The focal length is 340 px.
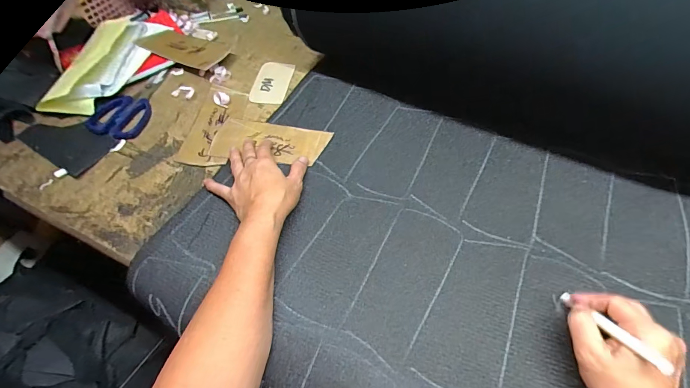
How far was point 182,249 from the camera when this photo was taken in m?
0.385

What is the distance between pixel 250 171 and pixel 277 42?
13.01 inches

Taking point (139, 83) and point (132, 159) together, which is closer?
point (132, 159)

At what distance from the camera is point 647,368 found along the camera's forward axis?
0.256 metres

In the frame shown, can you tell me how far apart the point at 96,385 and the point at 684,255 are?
0.753 m

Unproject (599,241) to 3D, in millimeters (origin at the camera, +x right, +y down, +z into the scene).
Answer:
(282, 53, 377)

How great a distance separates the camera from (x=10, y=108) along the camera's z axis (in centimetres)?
49.2

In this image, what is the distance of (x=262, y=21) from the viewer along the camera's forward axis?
655 millimetres

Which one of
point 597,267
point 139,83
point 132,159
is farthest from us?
point 139,83

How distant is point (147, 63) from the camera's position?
57.6cm

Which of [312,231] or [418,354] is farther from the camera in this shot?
[312,231]

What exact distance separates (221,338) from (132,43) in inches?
21.17

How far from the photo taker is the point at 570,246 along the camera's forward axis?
37.5cm

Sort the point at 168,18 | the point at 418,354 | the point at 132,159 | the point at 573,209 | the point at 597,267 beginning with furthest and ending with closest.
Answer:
the point at 168,18 → the point at 132,159 → the point at 573,209 → the point at 597,267 → the point at 418,354

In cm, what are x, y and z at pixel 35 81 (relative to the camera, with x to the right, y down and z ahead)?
(-47.6, -17.3, 52.3)

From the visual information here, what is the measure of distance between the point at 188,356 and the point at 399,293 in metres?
0.205

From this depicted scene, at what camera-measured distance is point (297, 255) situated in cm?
38.4

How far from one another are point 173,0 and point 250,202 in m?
0.507

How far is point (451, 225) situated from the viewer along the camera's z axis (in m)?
0.399

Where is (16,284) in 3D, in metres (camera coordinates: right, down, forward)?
(-0.541, 0.149, 0.559)

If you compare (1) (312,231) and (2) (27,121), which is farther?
(2) (27,121)

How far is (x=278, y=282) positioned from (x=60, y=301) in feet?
1.372

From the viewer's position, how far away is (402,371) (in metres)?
0.316
